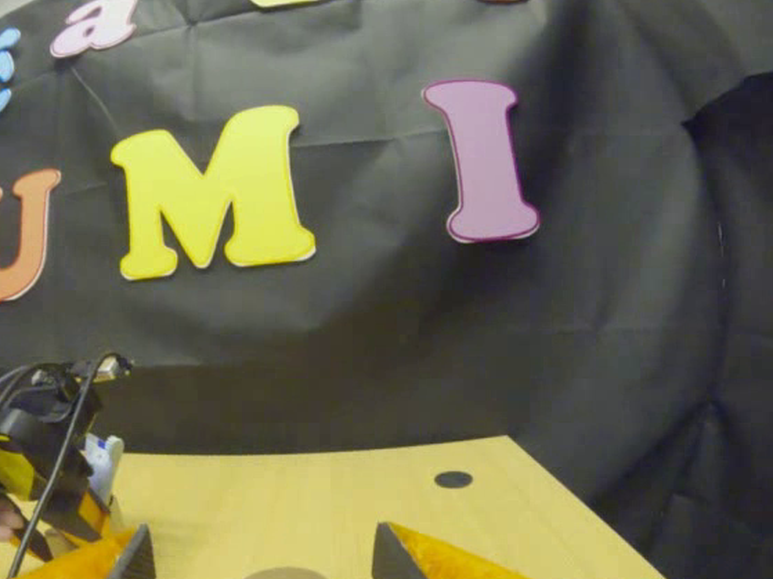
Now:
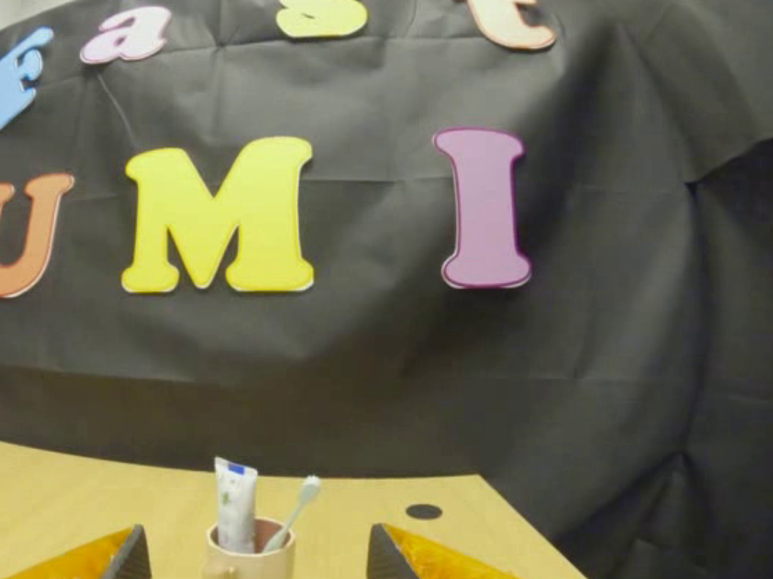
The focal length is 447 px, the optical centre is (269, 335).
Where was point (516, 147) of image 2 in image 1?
[508, 95]
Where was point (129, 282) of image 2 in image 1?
[128, 270]
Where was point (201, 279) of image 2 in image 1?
[200, 259]
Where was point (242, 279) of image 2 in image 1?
[242, 254]
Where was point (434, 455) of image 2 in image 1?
[460, 418]
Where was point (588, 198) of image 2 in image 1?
[587, 143]
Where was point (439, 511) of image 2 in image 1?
[469, 478]
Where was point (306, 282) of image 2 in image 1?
[308, 250]
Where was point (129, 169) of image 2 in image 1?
[114, 156]
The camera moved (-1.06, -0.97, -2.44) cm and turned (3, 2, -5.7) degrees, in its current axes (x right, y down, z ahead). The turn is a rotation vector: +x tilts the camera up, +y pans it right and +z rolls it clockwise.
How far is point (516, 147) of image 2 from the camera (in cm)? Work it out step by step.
In image 1: (508, 95)
Lens distortion: too large to triangulate
Depth by eye ≈ 59.6 cm
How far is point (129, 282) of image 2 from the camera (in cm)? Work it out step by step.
In image 1: (128, 270)
Lens distortion: too large to triangulate
Depth by eye ≈ 82.2 cm
